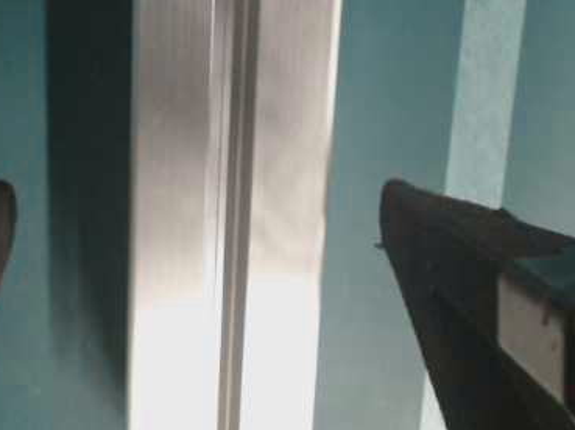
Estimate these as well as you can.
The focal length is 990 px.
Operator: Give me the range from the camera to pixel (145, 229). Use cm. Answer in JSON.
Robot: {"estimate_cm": 16.1}
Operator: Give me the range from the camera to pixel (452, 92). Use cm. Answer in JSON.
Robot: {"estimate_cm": 19.1}
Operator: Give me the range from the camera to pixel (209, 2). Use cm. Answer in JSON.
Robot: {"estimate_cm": 15.2}
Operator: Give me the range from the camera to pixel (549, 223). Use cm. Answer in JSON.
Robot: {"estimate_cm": 20.1}
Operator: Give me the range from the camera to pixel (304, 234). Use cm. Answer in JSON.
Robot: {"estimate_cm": 16.3}
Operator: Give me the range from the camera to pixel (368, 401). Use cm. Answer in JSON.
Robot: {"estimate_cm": 21.2}
